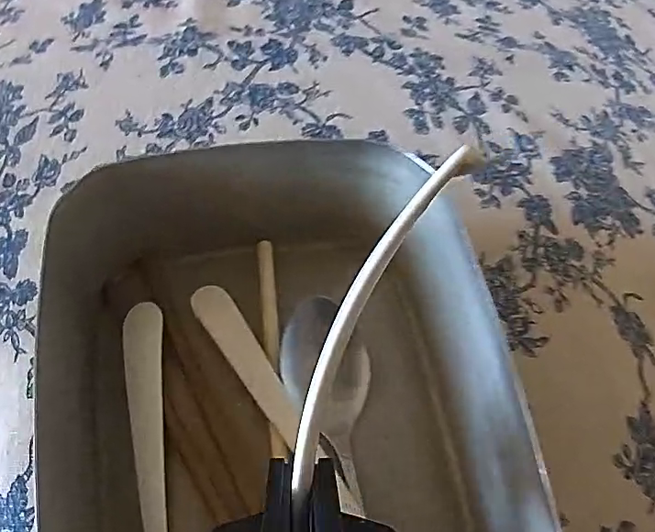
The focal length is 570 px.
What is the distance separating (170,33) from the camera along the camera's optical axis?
30.3 cm

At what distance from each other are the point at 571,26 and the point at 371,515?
37.8 centimetres

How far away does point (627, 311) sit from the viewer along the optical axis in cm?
22.5

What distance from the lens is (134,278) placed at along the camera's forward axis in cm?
19.9

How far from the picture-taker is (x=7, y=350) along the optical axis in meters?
0.182

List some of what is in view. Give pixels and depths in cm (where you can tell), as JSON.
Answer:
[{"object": "white plastic spoon", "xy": [377, 272]}, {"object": "grey utensil box", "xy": [83, 282], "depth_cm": 17.2}]

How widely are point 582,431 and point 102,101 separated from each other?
0.267m

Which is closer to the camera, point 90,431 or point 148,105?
point 90,431

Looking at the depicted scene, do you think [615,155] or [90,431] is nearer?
[90,431]

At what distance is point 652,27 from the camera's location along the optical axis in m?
0.413

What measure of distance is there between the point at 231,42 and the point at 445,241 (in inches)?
7.57

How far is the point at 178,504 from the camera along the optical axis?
159 millimetres

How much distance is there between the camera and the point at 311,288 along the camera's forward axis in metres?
0.209

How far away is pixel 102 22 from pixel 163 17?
0.040 meters

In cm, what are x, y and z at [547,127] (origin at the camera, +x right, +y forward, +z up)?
(12.1, 29.1, 7.9)

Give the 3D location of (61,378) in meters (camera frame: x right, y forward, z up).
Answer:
(-0.073, 0.139, -0.029)

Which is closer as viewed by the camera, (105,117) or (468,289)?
(468,289)

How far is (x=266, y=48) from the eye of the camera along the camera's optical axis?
29.7cm
